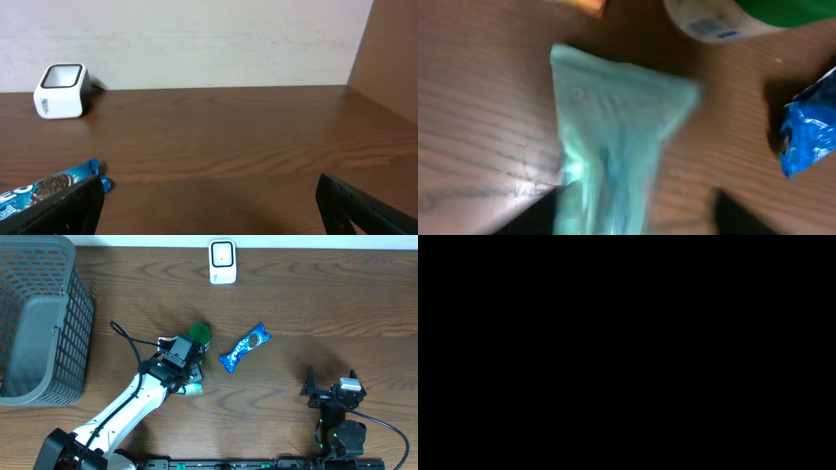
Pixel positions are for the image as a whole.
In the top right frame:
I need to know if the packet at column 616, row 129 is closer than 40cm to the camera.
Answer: yes
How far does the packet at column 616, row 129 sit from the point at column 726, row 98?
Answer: around 8.2cm
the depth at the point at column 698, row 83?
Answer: around 16.4cm
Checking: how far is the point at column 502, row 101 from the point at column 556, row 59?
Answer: around 3.9cm
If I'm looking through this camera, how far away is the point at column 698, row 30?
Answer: around 13.6cm
